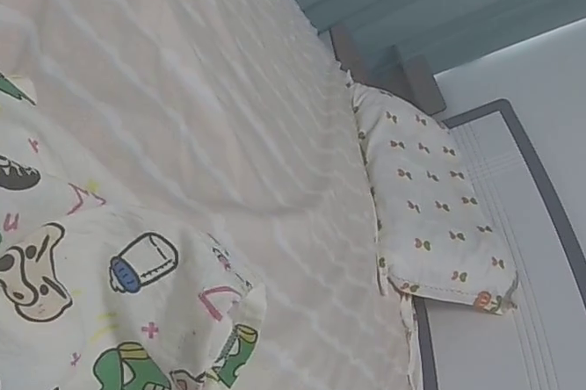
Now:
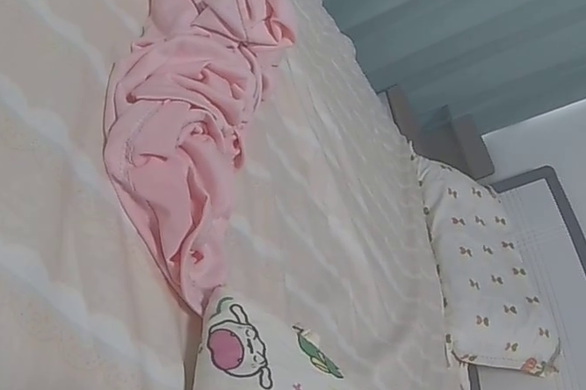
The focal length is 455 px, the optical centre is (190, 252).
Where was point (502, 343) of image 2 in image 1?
[447, 272]
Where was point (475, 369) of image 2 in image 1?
[421, 304]
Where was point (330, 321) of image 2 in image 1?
[122, 129]
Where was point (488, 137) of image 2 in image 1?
[441, 77]
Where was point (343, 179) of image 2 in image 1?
[211, 39]
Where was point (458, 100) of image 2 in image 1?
[406, 39]
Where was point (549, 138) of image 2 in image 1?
[505, 74]
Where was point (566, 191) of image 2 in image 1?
[522, 121]
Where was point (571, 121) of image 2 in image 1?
[528, 56]
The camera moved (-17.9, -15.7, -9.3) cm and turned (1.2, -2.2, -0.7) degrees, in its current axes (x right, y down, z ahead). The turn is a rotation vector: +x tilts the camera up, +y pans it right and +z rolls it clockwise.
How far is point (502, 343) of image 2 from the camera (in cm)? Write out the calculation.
Match in image 1: (447, 272)
Lens distortion: too large to triangulate
Depth ~ 99.4 cm
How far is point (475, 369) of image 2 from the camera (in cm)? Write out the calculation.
Match in image 1: (421, 304)
Lens distortion: too large to triangulate
Depth ~ 117.0 cm
